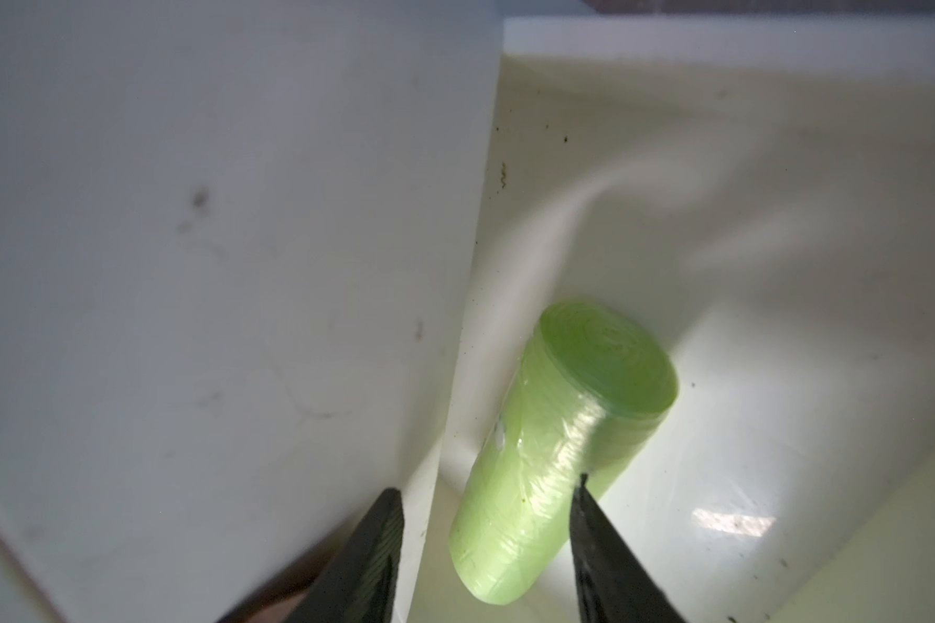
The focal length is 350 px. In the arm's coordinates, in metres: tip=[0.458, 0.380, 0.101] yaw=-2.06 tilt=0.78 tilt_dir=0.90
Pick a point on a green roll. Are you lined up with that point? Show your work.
Green roll: at (552, 424)
Where the gripper would land if lowered vertically: (531, 470)
Gap right in the image ≈ 0.004 m
Gap up in the image ≈ 0.016 m
Image right, in the arm's axes = (cos(yaw), sin(yaw)) = (cos(-2.06), sin(-2.06)) = (-0.470, -0.883)
Image up, in the arm's axes = (-sin(yaw), cos(yaw)) = (0.883, -0.470)
Move = gap right × image right + gap up × image up = 0.004 × (-0.470, -0.883) + 0.016 × (0.883, -0.470) = (0.012, -0.011) m
Target = tip + move = (0.458, 0.380) + (0.012, -0.011) = (0.470, 0.369) m
Length of the move = √(0.012² + (-0.011)²) = 0.016 m
Lined up (within 0.02 m)? 0.016 < 0.02, so yes
